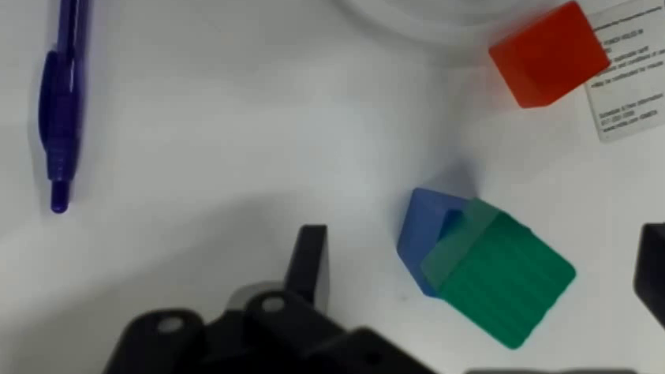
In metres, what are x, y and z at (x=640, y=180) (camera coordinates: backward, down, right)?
(-0.245, -0.003, 0.135)

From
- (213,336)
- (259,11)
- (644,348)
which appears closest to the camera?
(213,336)

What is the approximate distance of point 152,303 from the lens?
244 mm

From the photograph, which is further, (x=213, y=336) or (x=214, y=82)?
(x=214, y=82)

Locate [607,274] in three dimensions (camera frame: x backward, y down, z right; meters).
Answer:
(-0.251, 0.039, 0.122)

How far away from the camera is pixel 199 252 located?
0.793 feet

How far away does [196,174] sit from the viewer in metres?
0.237

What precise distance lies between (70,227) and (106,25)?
81 millimetres

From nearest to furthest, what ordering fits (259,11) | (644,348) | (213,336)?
1. (213,336)
2. (259,11)
3. (644,348)

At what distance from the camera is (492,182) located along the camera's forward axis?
24.2 cm

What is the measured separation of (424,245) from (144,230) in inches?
4.51

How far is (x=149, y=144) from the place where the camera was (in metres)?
0.235

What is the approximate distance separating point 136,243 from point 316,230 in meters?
0.116

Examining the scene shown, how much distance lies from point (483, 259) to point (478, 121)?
98 mm

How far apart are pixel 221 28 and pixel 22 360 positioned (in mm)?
155

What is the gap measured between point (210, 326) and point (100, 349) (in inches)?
5.90

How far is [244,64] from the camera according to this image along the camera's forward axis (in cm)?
23.1

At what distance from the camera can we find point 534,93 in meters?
0.214

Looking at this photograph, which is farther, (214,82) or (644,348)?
(644,348)

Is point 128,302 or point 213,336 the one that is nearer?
point 213,336

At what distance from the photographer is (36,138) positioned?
0.233 m

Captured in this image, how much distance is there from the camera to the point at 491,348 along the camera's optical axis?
0.254 meters

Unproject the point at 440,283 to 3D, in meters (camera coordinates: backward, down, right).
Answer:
(-0.158, 0.027, 0.030)
